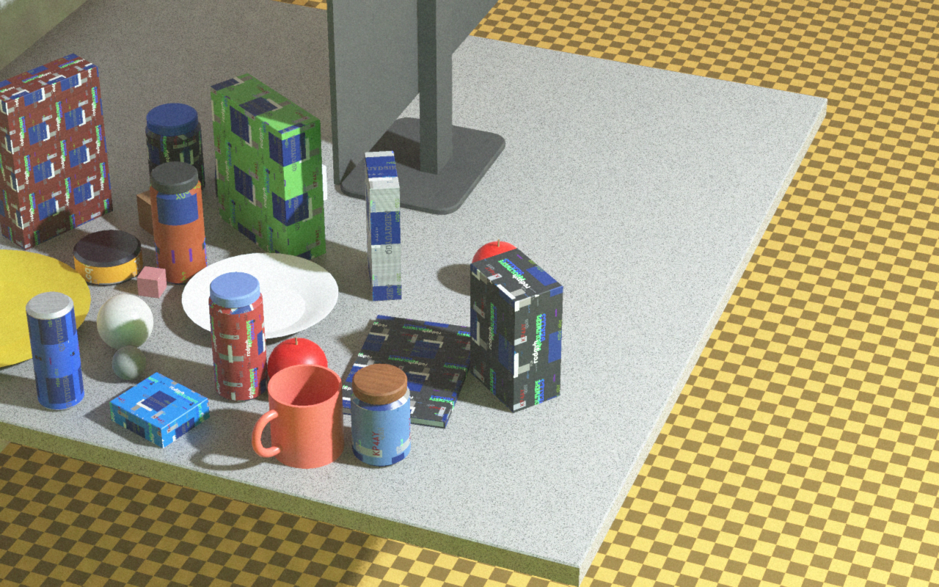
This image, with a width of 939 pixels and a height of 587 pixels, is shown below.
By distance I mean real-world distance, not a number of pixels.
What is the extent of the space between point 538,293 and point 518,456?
0.183m

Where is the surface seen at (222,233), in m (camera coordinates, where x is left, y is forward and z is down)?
(0.320, 2.782, -0.078)

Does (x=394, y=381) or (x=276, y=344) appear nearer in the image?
(x=394, y=381)

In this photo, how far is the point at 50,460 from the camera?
337.5cm

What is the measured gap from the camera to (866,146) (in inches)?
165.81

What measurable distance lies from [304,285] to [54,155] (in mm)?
364

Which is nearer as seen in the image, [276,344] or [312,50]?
[276,344]

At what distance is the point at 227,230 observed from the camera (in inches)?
109.75

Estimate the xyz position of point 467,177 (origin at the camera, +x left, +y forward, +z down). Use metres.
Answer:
(0.002, 2.883, -0.156)

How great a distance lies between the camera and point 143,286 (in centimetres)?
265.0

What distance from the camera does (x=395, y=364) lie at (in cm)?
252.0

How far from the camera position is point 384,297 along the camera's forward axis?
2648mm

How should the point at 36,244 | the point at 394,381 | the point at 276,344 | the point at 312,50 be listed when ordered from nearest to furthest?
the point at 394,381 < the point at 276,344 < the point at 36,244 < the point at 312,50

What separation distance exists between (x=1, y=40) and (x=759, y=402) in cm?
133.4

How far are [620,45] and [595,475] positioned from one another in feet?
7.673

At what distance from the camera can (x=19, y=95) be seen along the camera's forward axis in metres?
2.644

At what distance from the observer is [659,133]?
3.005 m
